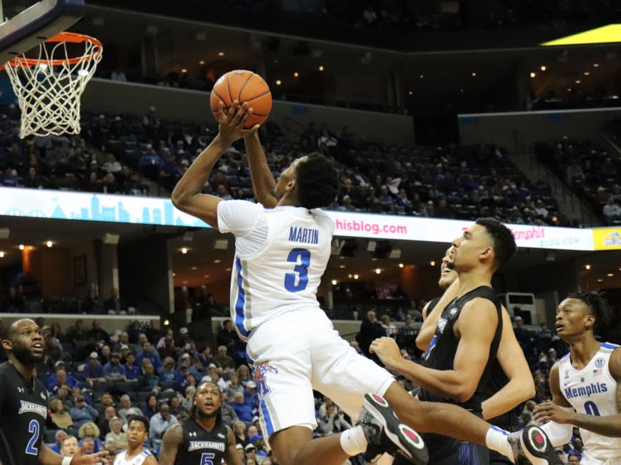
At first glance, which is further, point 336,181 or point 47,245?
point 47,245

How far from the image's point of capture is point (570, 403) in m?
7.39

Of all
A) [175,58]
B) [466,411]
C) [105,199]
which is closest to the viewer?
[466,411]

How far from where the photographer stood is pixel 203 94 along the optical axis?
30.1 m

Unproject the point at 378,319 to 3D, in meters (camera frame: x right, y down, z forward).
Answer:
(1.74, 2.22, 26.68)

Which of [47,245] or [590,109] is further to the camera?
[590,109]

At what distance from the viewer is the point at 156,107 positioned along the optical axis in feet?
97.8

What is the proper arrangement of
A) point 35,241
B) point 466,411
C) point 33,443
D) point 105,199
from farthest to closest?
point 35,241
point 105,199
point 33,443
point 466,411

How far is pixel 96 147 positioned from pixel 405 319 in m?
8.40

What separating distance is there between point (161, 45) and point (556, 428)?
26.4 m

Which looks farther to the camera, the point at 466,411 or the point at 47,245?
the point at 47,245

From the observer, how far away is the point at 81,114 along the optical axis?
26.1 meters

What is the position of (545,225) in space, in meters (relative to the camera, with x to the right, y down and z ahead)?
(6.34, -0.20, 28.17)

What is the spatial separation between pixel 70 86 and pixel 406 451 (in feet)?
35.8

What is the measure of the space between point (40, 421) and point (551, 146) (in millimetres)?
29195

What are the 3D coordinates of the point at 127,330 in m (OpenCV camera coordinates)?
(-3.79, 2.04, 21.66)

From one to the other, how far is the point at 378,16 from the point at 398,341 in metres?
14.5

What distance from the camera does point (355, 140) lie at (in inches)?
1261

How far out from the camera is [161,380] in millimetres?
17662

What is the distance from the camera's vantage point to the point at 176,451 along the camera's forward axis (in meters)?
8.16

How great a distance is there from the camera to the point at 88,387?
653 inches

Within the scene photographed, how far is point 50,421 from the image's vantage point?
14.4 m

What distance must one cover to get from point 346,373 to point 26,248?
23370 millimetres
